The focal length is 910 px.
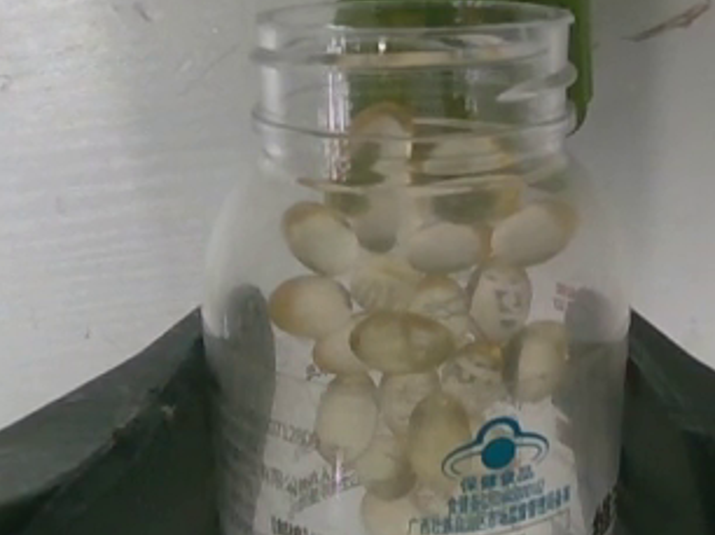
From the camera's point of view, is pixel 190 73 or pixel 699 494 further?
pixel 190 73

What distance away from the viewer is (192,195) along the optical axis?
7.24 inches

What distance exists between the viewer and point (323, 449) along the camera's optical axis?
0.096 metres

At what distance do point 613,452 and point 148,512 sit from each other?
54 millimetres

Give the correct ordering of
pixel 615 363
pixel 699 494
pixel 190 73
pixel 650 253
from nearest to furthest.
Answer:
pixel 699 494
pixel 615 363
pixel 190 73
pixel 650 253

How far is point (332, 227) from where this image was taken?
9.3cm

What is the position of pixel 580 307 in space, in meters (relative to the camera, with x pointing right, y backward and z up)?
(0.024, -0.097, -0.004)

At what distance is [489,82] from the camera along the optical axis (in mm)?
88

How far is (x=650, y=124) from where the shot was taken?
175 mm

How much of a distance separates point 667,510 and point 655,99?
0.334ft

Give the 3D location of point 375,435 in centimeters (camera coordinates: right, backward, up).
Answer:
(0.2, -9.4, -1.7)

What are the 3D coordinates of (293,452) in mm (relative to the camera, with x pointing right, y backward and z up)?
(-7, -98, -19)

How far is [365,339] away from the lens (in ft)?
0.305

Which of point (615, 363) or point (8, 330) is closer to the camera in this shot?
point (615, 363)

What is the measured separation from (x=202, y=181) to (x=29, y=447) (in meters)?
0.103

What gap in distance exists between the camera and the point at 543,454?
9.6cm

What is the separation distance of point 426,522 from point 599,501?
23mm

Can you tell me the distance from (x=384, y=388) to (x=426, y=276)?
0.012m

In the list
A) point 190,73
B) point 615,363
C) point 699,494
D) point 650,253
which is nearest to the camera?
point 699,494

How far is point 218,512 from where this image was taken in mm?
116

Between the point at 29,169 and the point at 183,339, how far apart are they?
8.2cm

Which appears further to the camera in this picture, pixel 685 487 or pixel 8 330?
pixel 8 330

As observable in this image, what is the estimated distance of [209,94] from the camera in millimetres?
171
